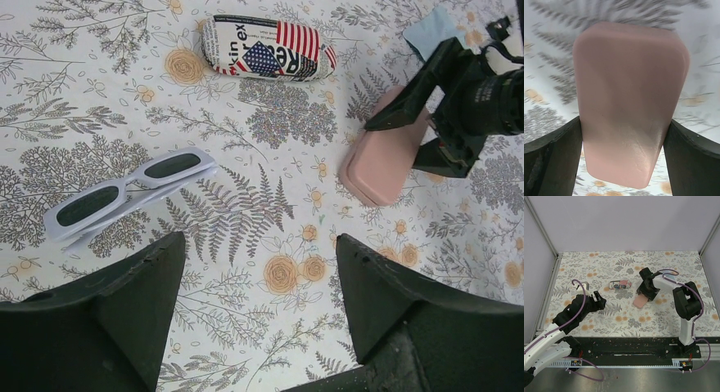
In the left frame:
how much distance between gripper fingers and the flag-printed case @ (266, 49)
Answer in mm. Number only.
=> 246
